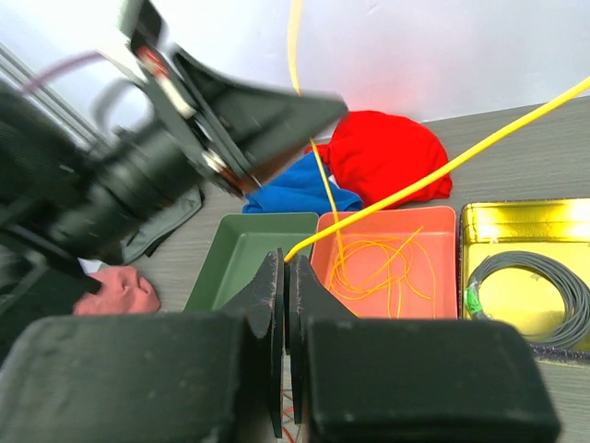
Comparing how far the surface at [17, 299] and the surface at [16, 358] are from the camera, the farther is the surface at [17, 299].
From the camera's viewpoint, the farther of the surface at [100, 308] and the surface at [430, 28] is the surface at [100, 308].
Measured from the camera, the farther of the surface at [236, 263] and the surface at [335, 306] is the surface at [236, 263].
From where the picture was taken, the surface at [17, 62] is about 68.9 cm away.
